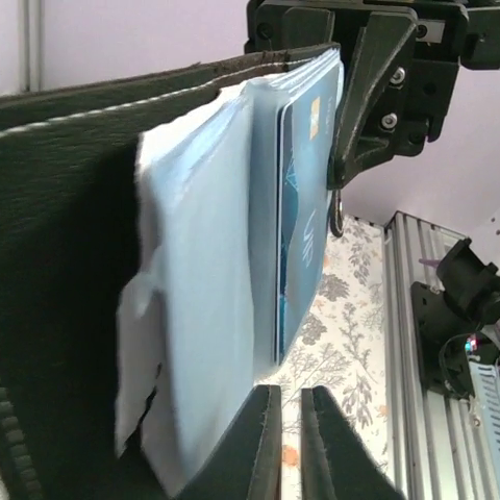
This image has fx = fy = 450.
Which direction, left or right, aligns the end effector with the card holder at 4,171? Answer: Left
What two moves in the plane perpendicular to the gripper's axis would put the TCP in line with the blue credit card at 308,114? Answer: Right 0.4 centimeters, up 5.3 centimeters
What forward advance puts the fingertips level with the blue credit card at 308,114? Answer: 5.2 centimeters
